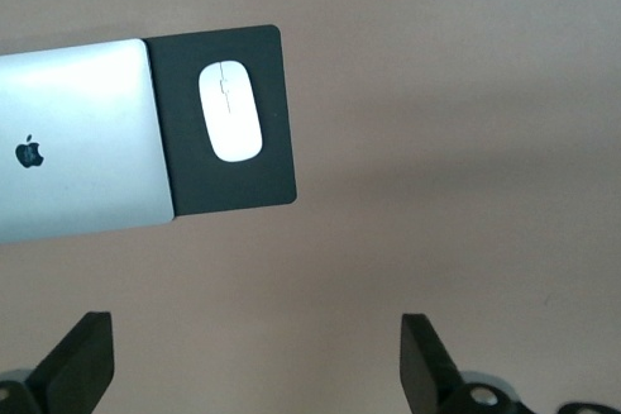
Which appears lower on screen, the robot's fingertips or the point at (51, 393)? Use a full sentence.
The point at (51, 393) is lower in the photo.

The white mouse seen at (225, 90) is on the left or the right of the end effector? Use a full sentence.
Aligning the TCP with the white mouse seen at (225, 90) requires a shift to the left.

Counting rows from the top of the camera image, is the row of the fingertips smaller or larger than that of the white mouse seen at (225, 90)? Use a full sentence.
The row number is larger for the fingertips.

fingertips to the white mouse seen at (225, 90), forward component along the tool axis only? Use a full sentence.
The forward distance from the fingertips along the approach axis to the white mouse seen at (225, 90) is 0.392 metres.

